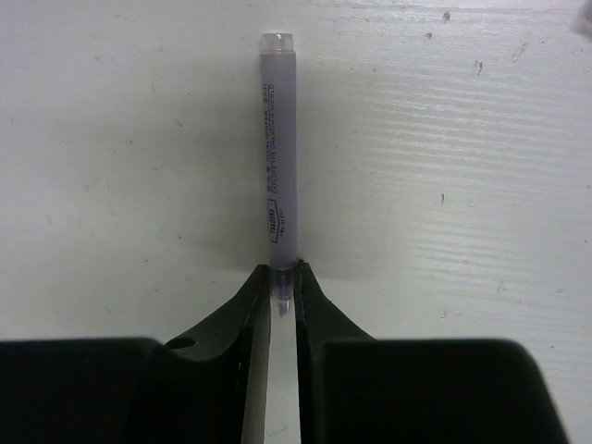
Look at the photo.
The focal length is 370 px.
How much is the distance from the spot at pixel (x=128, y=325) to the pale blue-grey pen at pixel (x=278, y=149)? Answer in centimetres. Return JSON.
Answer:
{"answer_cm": 11.7}
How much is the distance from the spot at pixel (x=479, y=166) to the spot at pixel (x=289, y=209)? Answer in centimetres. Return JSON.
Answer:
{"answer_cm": 7.0}
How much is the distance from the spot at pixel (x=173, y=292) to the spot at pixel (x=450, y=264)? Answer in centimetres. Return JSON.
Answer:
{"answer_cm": 12.0}
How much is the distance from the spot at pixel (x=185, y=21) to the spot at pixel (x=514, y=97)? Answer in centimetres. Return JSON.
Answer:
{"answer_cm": 11.1}
